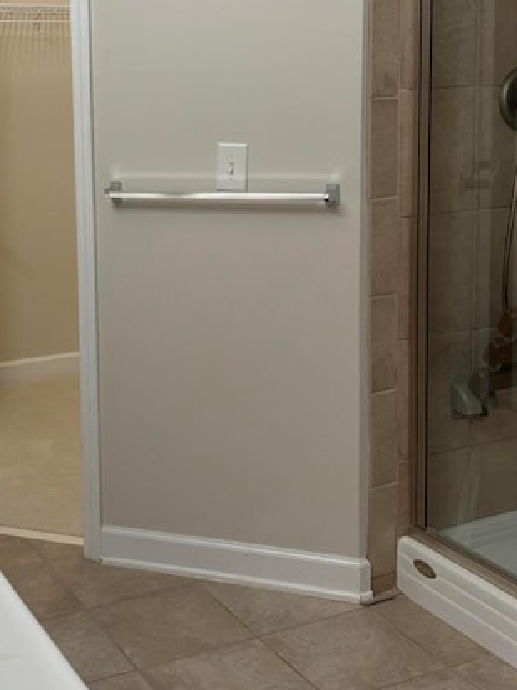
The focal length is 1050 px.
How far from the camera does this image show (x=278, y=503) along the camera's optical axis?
2868mm

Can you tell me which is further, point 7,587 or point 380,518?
point 380,518

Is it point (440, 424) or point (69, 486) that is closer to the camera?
point (440, 424)

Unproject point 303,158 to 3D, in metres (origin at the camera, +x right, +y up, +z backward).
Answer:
(0.11, 0.47, -2.61)

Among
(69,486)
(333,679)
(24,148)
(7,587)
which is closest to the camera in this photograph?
(7,587)

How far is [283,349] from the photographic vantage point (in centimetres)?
275

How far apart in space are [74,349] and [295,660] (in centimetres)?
256

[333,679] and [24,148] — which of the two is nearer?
[333,679]

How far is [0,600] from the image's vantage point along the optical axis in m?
0.99

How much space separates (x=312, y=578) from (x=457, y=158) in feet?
3.80

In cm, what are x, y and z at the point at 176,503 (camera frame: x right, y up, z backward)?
(-23, -43, -295)

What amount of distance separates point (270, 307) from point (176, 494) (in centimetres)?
61

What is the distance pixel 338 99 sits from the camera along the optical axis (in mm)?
2554

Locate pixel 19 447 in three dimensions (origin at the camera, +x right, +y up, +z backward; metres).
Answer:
(-0.89, -0.38, -3.89)

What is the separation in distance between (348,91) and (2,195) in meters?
2.38

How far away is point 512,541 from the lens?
2.71m

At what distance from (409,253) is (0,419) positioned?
2.12m

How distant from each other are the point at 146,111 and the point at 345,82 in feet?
1.74

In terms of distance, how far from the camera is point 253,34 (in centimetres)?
257

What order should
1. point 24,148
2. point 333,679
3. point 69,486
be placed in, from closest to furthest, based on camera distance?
point 333,679 → point 69,486 → point 24,148

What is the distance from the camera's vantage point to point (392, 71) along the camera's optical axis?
2587mm

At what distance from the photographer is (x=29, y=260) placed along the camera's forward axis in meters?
4.63

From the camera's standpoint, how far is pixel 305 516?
2.85m
